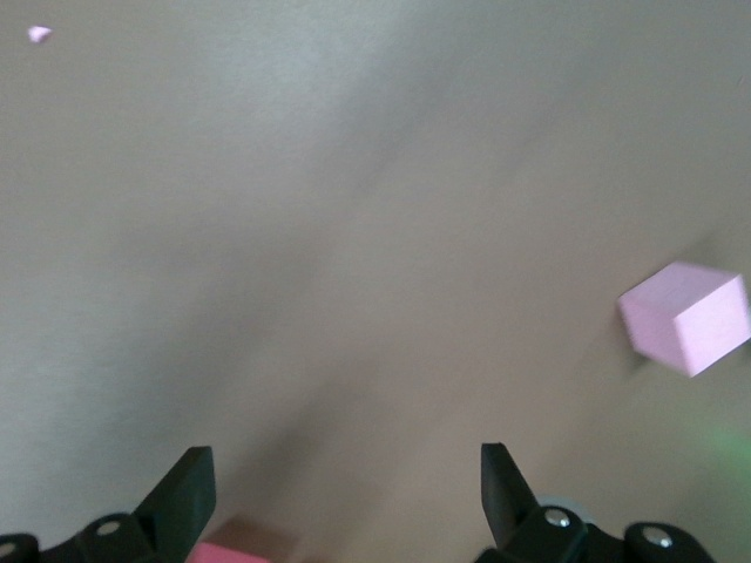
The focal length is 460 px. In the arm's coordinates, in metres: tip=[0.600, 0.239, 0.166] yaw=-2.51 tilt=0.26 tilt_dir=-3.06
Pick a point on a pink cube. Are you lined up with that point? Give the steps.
Pink cube: pixel (684, 316)
Where the gripper would land: (307, 310)
Offset right in the picture ≈ 0.277 m
Offset up in the picture ≈ -0.012 m
Picture right, in the arm's axes = (cos(yaw), sin(yaw)) = (cos(-2.51), sin(-2.51)) = (-0.807, -0.590)
Picture up, in the arm's axes = (-sin(yaw), cos(yaw)) = (0.590, -0.807)
Move = offset right * picture right + offset up * picture up = 0.277 * (-0.807, -0.590) + (-0.012) * (0.590, -0.807) = (-0.231, -0.154) m
New position = tip + move = (0.600, 0.239) + (-0.231, -0.154) = (0.369, 0.085) m
Length of the move = sqrt((-0.231)^2 + (-0.154)^2) = 0.278 m
Lined up (within 0.02 m)? 0.278 >= 0.02, so no
